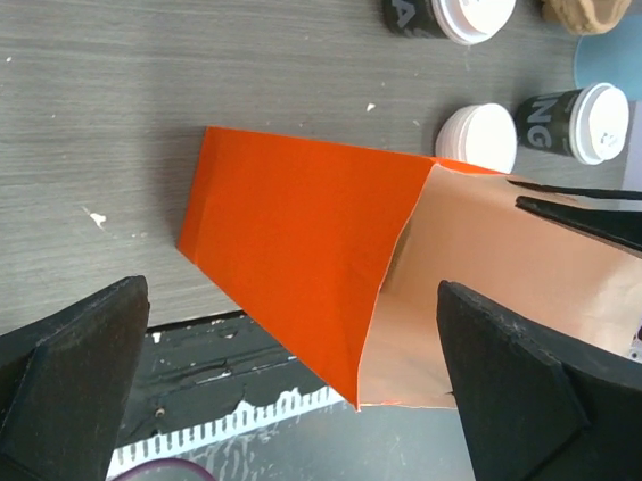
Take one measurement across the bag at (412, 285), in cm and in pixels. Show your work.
Real size ≈ 11.1 cm
Endpoints: (392, 403), (434, 158)
Apparent size = √((434 - 392)² + (403 - 158)²) = 249 px
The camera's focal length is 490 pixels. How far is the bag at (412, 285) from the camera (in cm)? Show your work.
Distance from the camera = focal length · real size / apparent size = 490 · 11.1 / 249 = 21.8 cm
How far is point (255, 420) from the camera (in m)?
0.503
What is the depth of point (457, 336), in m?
0.129
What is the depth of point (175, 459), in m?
0.464
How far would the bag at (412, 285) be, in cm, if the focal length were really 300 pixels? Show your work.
Distance from the camera = focal length · real size / apparent size = 300 · 11.1 / 249 = 13.4 cm
